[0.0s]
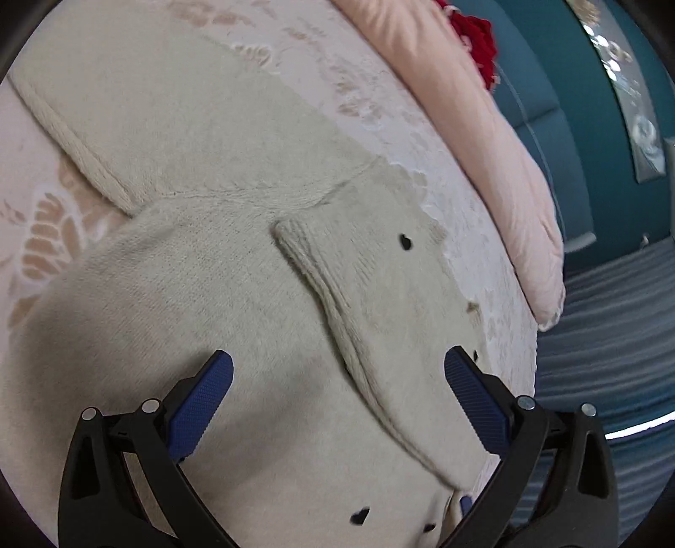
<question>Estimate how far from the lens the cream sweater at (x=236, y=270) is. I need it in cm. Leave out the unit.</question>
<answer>13.4</answer>
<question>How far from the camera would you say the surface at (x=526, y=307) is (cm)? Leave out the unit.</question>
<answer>97.6</answer>
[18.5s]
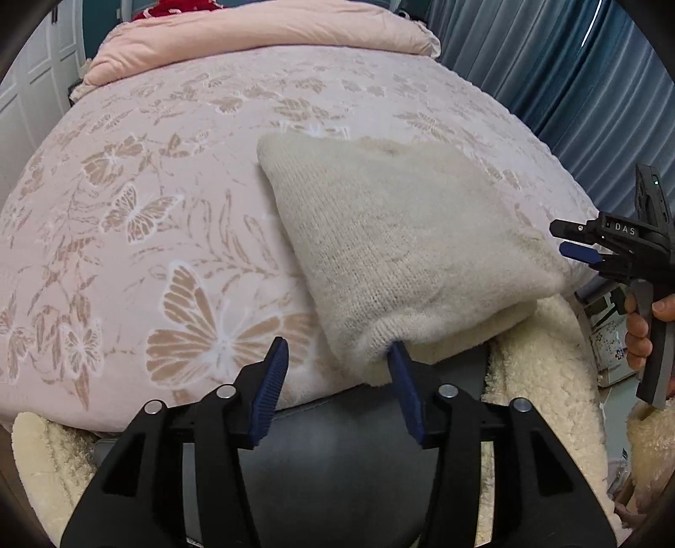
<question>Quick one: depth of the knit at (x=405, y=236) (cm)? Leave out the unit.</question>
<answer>16.6</answer>
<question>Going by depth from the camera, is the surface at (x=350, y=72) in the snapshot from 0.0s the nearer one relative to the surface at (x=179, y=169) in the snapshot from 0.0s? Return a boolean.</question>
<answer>False</answer>
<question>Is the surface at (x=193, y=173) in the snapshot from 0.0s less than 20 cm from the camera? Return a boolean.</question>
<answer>True</answer>
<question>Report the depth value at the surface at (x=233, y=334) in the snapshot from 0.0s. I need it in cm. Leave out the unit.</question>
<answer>12.6</answer>
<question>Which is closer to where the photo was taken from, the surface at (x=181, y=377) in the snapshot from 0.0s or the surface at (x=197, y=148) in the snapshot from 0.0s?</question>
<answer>surface at (x=181, y=377) in the snapshot from 0.0s</answer>
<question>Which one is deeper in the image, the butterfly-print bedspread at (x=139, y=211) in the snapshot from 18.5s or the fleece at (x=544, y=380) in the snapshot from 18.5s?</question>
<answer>butterfly-print bedspread</answer>
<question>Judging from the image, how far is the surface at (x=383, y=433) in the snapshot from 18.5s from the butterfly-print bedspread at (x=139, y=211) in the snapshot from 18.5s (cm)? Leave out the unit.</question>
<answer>34.0</answer>
